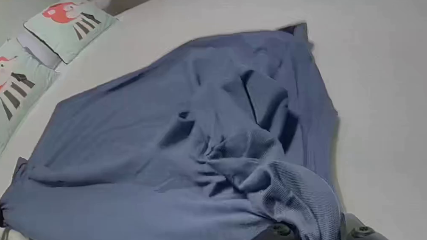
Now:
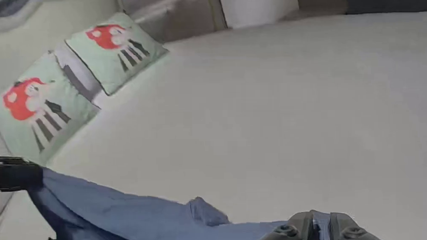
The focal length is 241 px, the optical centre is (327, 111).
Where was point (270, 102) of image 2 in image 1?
[213, 12]
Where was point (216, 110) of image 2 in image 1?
[167, 29]
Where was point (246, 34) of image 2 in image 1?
out of view
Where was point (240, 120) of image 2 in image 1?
[188, 26]
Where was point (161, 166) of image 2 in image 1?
[122, 70]
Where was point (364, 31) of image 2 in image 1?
out of view
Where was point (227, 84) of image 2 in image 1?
[175, 16]
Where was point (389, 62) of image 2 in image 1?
out of view
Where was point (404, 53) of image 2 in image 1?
out of view
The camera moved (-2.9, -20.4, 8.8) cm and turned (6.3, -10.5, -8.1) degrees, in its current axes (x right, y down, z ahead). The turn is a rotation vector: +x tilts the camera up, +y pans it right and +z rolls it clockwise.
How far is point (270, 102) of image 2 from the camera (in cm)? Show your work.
Match in image 1: (213, 12)
Lens distortion: too large to triangulate
Estimated depth ≈ 52.5 cm
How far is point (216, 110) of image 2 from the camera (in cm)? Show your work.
Match in image 1: (167, 29)
Lens distortion: too large to triangulate
Estimated depth ≈ 53.0 cm
